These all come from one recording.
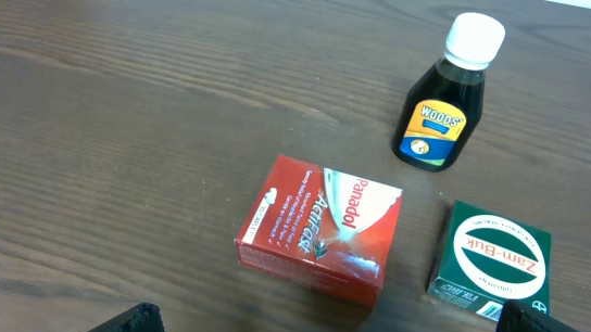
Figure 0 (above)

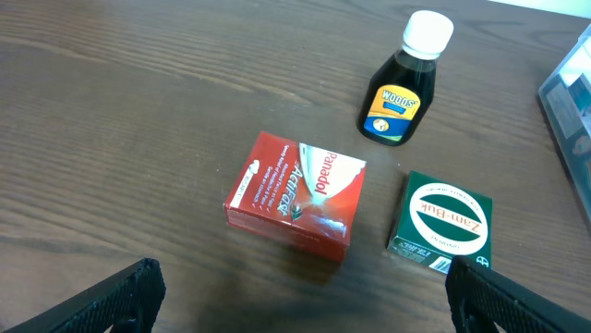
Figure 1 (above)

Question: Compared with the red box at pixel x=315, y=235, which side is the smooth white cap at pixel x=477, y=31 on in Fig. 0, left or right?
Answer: Right.

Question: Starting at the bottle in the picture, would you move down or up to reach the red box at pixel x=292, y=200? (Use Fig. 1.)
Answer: Down.

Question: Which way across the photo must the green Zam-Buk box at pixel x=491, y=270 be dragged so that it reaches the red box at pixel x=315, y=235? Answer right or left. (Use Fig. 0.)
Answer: Left.

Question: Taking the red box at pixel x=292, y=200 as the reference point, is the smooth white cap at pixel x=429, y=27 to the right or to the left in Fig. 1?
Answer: Right.

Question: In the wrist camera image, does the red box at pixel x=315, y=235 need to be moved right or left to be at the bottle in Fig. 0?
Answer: Right.

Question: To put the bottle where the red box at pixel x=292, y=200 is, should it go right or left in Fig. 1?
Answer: Left.

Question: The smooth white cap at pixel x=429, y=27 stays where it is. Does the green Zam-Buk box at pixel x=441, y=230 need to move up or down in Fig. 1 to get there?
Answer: Up.

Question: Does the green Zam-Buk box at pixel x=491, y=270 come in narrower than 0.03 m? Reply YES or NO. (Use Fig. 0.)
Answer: NO.

